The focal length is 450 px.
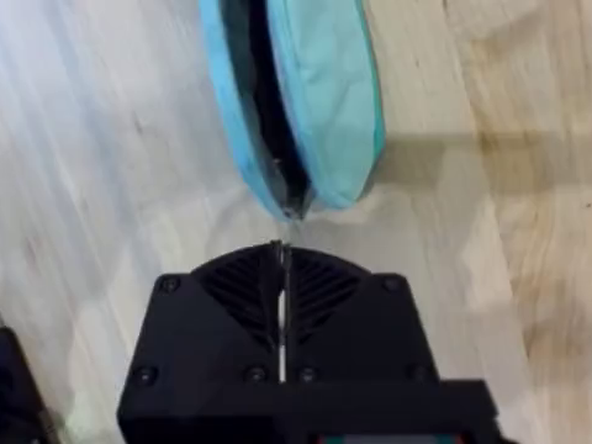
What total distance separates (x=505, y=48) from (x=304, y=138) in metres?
0.142

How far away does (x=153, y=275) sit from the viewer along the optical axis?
1.098 ft

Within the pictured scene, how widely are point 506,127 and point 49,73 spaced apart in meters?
0.306

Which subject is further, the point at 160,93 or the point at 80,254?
the point at 80,254

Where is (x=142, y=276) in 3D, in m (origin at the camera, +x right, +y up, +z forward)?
(-0.116, -0.041, 0.337)

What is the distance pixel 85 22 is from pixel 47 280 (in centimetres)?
19.8

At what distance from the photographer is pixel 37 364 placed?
1.228 feet

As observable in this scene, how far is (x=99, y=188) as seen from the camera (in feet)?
1.070

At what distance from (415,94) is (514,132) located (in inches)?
2.45

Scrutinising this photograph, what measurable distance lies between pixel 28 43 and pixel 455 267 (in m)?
0.331

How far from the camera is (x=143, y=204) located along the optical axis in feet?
1.059

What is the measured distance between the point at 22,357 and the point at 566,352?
0.412 meters

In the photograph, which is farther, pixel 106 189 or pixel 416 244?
pixel 106 189

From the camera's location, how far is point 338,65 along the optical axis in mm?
211

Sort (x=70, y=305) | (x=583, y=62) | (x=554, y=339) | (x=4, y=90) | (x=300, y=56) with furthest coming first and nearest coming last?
(x=70, y=305), (x=4, y=90), (x=554, y=339), (x=583, y=62), (x=300, y=56)

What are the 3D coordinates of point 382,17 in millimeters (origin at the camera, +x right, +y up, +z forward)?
(51, 121, 268)

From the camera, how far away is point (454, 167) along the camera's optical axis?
0.280 meters

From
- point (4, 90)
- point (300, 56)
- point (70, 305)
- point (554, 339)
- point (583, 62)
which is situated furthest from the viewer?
point (70, 305)

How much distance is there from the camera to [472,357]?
30.6 centimetres

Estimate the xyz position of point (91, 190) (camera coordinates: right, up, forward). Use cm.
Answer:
(-15.1, 2.3, 32.8)

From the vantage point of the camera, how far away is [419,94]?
274 mm

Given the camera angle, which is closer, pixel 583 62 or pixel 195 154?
pixel 583 62

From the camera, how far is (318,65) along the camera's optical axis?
0.203 m
